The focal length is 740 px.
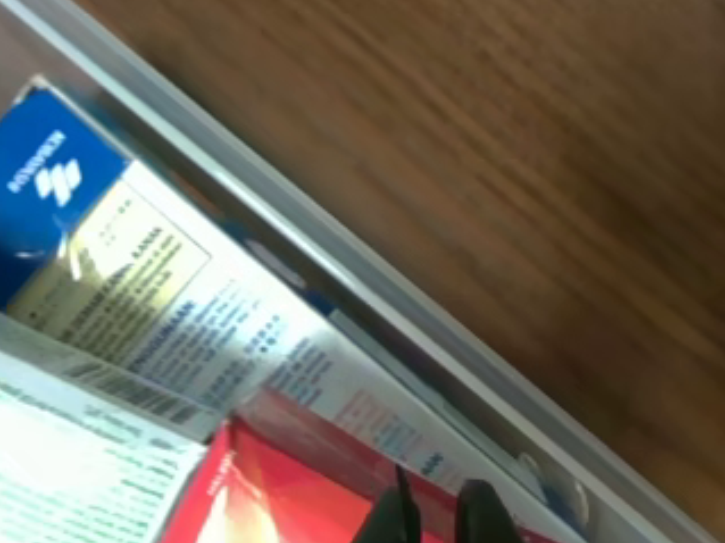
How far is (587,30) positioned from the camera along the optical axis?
0.197m

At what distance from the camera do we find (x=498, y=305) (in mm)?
199

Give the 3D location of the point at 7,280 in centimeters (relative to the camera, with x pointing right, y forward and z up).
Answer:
(-8.0, 17.5, -0.2)

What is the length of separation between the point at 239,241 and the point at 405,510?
0.108m

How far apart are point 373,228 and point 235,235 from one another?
39 mm

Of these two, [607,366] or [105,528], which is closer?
[105,528]

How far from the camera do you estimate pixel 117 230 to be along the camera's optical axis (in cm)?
17.4

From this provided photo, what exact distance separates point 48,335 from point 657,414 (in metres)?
0.156

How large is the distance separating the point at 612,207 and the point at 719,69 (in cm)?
4.9

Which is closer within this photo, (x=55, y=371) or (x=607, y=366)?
(x=55, y=371)

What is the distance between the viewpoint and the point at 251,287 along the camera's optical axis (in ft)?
0.568

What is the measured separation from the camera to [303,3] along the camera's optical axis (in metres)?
0.201

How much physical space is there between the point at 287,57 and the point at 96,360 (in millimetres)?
92

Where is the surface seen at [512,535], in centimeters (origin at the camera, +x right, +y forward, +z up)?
(1.6, 7.6, -2.8)

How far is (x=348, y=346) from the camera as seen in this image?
175mm

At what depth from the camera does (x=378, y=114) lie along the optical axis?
200 millimetres

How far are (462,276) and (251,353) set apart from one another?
0.202 ft

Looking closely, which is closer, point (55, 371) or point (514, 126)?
point (55, 371)

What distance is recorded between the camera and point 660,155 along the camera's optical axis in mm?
197

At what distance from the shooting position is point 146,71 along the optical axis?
7.99 inches

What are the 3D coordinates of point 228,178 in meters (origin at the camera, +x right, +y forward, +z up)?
(-0.035, 0.202, 0.025)
